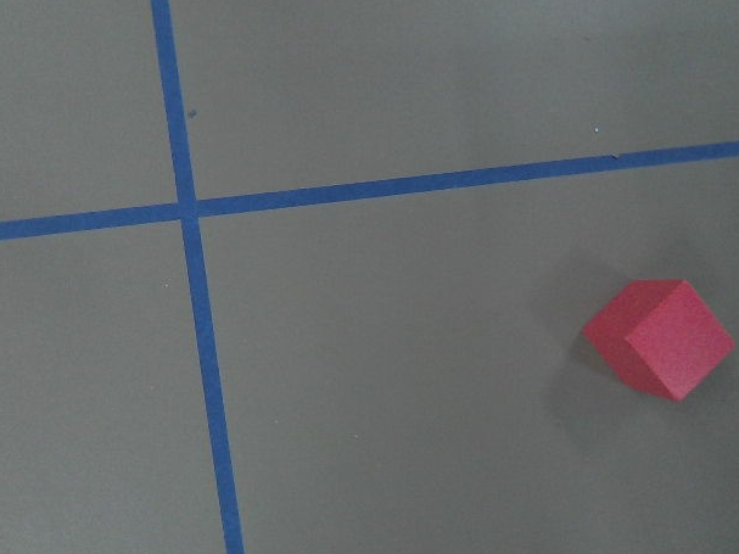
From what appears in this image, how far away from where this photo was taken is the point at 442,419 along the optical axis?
34.9cm

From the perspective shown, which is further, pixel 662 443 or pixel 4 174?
pixel 662 443

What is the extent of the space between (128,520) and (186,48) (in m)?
0.275

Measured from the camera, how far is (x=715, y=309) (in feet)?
1.224

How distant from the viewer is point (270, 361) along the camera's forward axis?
1.101ft

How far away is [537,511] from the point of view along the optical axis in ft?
1.172

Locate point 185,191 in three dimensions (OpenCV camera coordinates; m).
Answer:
(-0.106, -0.049, 0.329)

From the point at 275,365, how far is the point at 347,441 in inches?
2.49

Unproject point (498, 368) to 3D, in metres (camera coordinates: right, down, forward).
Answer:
(0.081, 0.057, 0.354)

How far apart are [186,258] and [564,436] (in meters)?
0.258

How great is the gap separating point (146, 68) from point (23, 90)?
68 millimetres

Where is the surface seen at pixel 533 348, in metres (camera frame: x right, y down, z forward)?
(0.104, 0.046, 0.357)

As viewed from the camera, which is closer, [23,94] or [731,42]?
[23,94]

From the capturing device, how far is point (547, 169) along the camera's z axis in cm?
35.7

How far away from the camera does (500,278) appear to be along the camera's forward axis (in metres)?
0.353

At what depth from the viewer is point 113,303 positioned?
1.063ft

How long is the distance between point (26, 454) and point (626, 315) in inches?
13.91

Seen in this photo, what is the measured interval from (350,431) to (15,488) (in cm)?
19.1

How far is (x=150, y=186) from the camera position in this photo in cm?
32.6

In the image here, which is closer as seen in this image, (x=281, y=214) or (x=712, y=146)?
(x=281, y=214)

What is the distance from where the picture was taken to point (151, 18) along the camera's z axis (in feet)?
1.069
